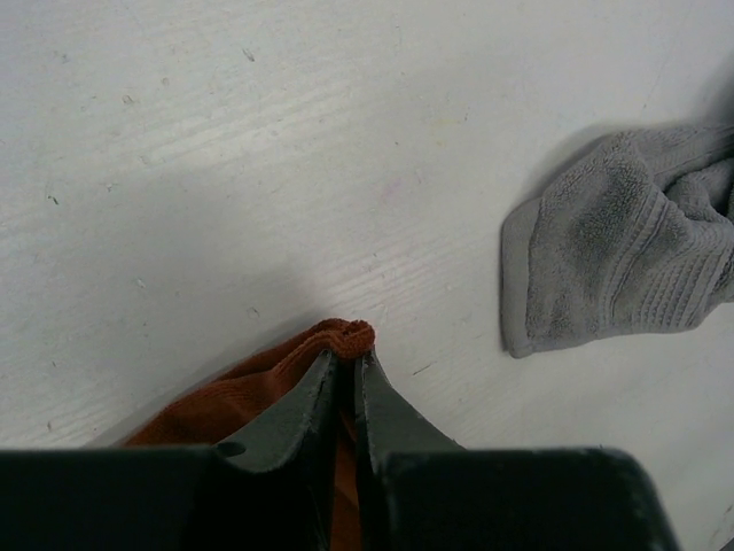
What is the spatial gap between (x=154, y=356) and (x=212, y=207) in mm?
59

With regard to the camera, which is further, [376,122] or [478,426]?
[478,426]

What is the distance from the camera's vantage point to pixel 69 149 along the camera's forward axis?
14.3 cm

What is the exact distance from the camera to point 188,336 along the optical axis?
0.17 metres

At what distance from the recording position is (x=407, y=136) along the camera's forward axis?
18.7 cm

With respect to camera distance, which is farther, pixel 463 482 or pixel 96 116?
pixel 96 116

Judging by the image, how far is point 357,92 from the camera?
17.6 centimetres

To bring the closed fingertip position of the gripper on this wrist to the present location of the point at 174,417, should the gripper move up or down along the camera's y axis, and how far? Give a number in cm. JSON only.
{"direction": "down", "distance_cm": 2.6}

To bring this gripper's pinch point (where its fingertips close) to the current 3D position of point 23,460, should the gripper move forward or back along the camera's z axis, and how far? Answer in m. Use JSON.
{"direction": "back", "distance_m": 0.115}

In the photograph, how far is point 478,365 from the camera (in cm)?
22.2

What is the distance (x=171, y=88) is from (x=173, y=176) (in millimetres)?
29

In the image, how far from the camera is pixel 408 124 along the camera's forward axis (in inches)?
7.33

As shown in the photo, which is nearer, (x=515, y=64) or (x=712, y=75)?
(x=515, y=64)

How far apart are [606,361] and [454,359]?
10.5cm

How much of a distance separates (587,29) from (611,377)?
189 mm

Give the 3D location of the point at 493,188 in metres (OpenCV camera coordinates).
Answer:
(0.056, -0.042, 0.208)

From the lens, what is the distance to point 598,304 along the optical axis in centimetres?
23.7

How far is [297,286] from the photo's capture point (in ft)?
0.59

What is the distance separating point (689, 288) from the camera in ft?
0.74

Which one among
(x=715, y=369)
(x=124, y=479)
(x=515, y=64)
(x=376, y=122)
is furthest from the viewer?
(x=715, y=369)

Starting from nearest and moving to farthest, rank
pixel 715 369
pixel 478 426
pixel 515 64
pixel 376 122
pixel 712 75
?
pixel 376 122, pixel 515 64, pixel 478 426, pixel 712 75, pixel 715 369

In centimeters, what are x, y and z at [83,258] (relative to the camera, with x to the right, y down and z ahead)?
(-9.8, -0.7, 15.0)

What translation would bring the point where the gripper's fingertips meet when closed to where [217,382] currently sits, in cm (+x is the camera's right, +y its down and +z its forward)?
(-5.1, 1.4, 1.9)

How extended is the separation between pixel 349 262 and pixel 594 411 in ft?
0.59

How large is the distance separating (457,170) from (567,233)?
6.7 centimetres

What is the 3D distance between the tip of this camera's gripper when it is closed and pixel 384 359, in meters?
0.06

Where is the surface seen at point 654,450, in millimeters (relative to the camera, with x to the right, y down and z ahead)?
(184, 113, 291)
